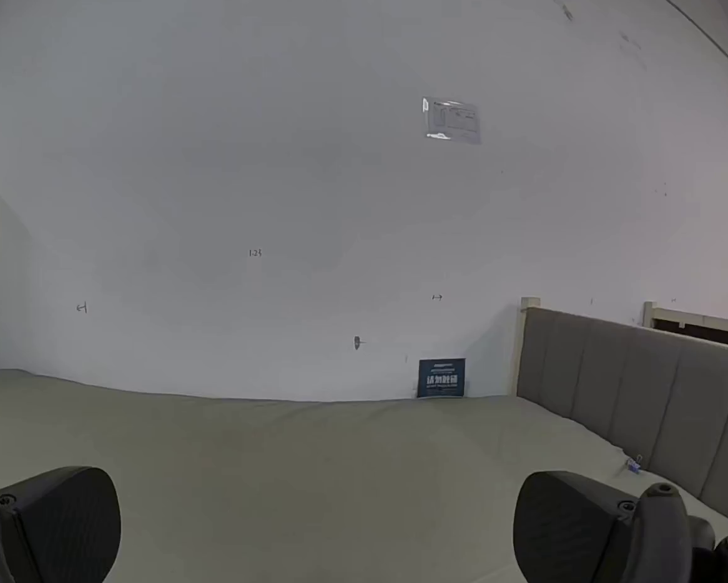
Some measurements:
How far from the camera would you say the spot at (143, 107) is?

around 97.2 cm

What distance separates the spot at (492, 459) from the camera?

around 71.1 cm

Distance from the spot at (143, 107) to the spot at (291, 335)?

around 96.5 cm

